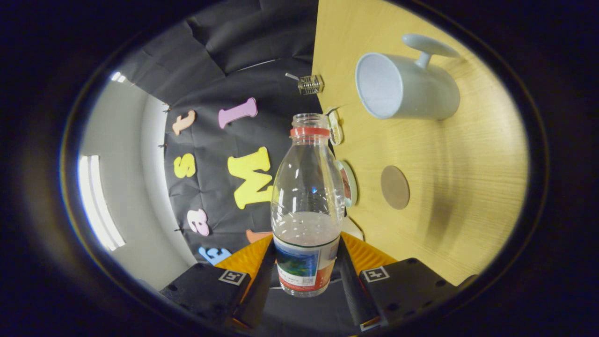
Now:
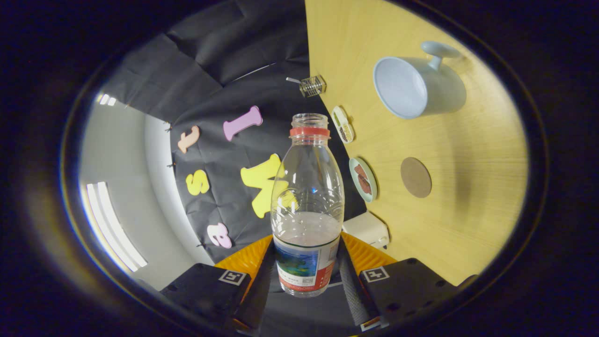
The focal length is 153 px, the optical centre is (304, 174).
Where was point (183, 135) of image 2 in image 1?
[179, 117]
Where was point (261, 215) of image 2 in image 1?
[241, 206]
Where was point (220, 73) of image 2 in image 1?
[226, 62]
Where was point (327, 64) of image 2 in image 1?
[328, 64]
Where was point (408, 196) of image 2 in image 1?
[386, 206]
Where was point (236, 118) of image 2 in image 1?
[232, 107]
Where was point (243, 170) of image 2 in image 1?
[230, 159]
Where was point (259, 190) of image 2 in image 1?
[243, 180]
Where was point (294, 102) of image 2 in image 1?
[289, 98]
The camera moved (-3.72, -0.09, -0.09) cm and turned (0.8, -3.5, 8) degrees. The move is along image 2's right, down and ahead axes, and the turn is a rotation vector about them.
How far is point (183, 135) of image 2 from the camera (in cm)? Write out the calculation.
In image 1: (179, 117)
Lens distortion: too large to triangulate
Estimated depth ≈ 96.3 cm
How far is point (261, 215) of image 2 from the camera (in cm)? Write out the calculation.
In image 1: (241, 206)
Lens distortion: too large to triangulate
Estimated depth ≈ 88.2 cm
